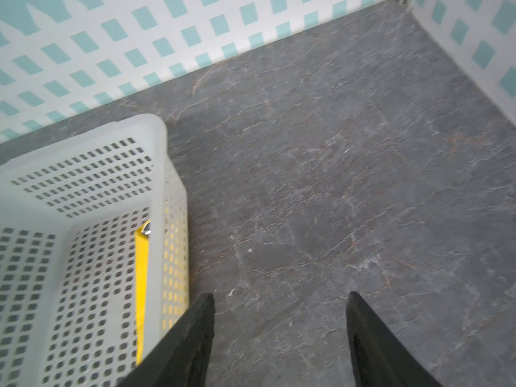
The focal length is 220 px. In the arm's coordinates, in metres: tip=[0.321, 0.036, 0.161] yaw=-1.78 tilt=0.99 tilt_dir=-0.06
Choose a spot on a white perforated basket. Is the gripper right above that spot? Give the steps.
White perforated basket: at (63, 205)
Spot straight below the gripper: (308, 311)
Error right in the image ≈ -0.327 m
Error up in the image ≈ 0.123 m
Image right, in the arm's axes = (cos(yaw), sin(yaw)) = (cos(-1.78), sin(-1.78)) = (-0.208, -0.978)
Image up, in the arm's axes = (-sin(yaw), cos(yaw)) = (0.978, -0.208)
Move = error right × image right + error up × image up = -0.327 × (-0.208, -0.978) + 0.123 × (0.978, -0.208) = (0.188, 0.294) m
Target = tip + move = (0.321, 0.036) + (0.188, 0.294) = (0.509, 0.330) m
Distance to move = √(0.188² + 0.294²) = 0.349 m
Lined up (within 0.02 m)? 0.349 ≥ 0.02, so no
